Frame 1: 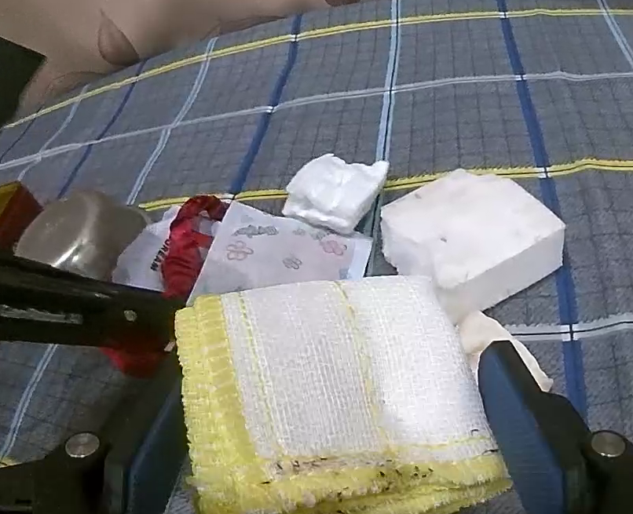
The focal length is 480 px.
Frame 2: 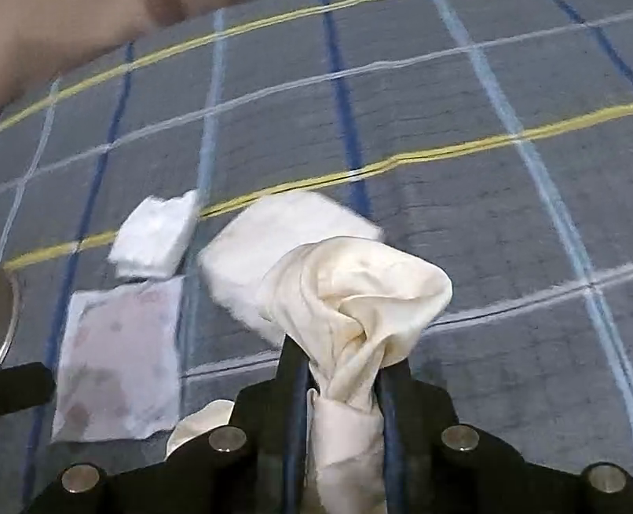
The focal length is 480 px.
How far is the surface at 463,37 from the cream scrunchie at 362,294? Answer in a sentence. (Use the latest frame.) It's about 12.2 inches.
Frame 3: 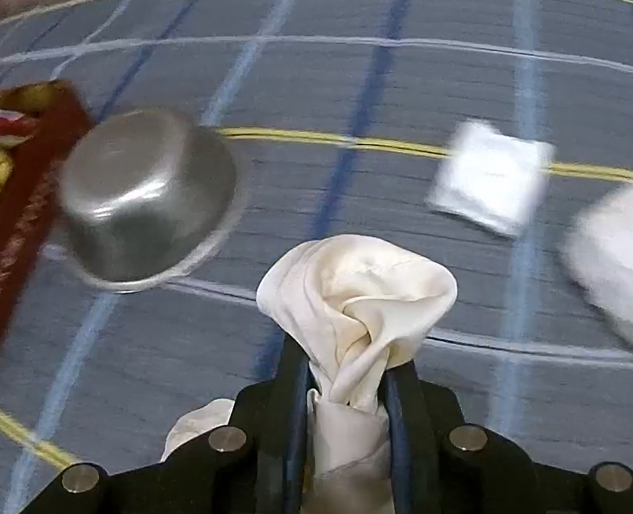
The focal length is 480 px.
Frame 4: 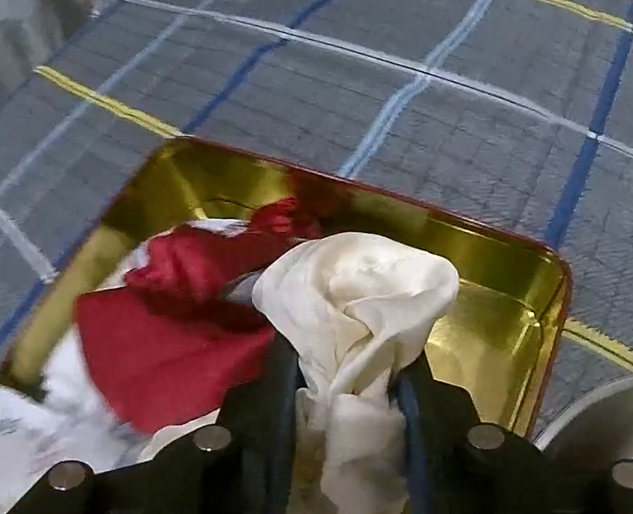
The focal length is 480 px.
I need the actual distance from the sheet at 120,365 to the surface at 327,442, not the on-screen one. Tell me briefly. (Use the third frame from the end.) Estimated: 7.3 inches.
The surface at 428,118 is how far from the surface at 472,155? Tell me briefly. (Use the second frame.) Somewhere around 1.7 inches.
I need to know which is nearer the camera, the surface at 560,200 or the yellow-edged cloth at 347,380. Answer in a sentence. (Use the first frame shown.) The yellow-edged cloth at 347,380 is closer to the camera.
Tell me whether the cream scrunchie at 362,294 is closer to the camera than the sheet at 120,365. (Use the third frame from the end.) yes
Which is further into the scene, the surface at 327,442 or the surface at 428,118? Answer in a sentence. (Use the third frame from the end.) It would be the surface at 428,118.
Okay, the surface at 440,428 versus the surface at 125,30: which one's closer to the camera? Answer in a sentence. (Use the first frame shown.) That's the surface at 440,428.
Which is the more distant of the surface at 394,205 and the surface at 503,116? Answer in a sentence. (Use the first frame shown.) The surface at 503,116 is further away.
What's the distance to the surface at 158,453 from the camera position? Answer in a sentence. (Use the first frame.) That's 3.2 inches.
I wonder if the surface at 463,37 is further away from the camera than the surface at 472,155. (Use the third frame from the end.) yes
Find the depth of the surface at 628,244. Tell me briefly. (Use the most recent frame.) Close to 7.4 inches.
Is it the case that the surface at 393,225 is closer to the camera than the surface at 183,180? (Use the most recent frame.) yes
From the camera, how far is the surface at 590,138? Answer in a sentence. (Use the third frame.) I'd say 9.8 inches.
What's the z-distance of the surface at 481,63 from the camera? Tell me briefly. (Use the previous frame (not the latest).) Approximately 11.8 inches.
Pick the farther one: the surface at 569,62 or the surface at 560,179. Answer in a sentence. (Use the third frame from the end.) I'd go with the surface at 569,62.
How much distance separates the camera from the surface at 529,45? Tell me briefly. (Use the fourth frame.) Somewhere near 10.1 inches.
